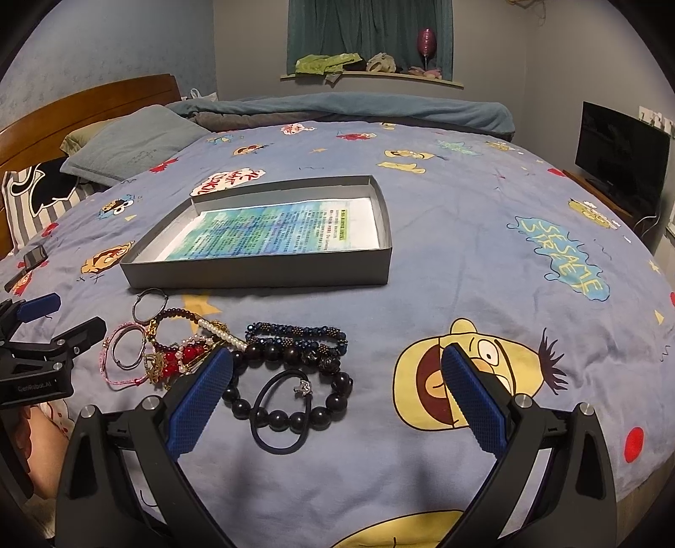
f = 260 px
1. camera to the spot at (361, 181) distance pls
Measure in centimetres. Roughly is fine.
35 centimetres
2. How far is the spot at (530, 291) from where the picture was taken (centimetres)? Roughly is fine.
20 centimetres
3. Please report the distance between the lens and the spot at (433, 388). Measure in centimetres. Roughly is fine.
16 centimetres
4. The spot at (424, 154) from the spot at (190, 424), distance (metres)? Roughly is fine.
0.68 metres
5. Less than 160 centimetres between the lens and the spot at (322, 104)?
yes
